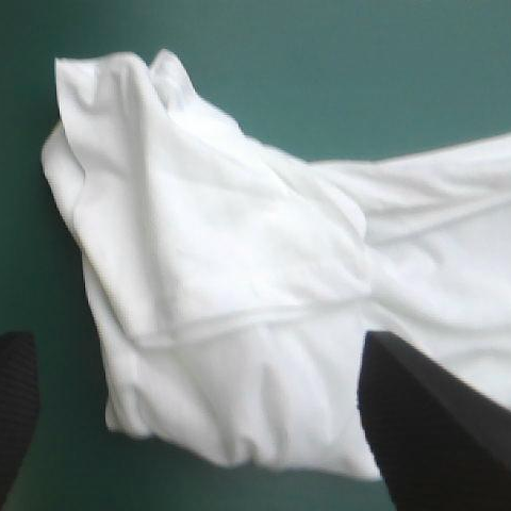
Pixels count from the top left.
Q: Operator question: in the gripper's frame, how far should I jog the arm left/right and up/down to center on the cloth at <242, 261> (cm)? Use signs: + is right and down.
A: 2.6, 5.4
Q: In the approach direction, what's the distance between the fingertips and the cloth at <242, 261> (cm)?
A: 17.8
